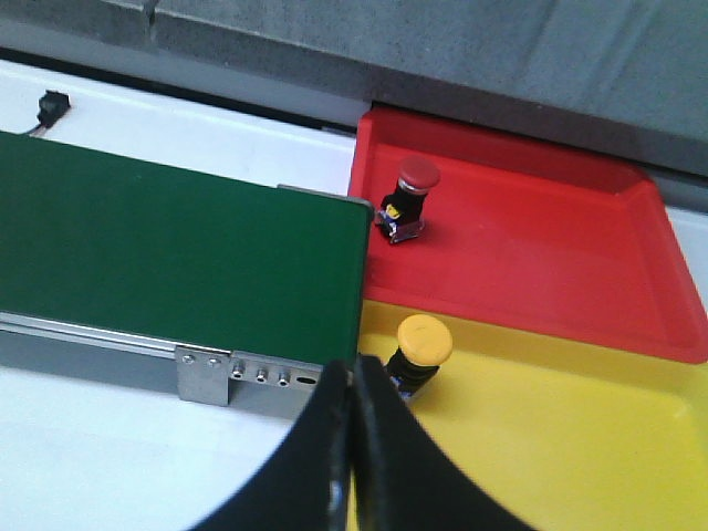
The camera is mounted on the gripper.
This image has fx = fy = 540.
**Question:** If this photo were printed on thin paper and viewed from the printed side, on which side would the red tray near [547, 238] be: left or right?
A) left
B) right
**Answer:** B

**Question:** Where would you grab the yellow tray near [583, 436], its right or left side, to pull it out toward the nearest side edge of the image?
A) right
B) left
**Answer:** A

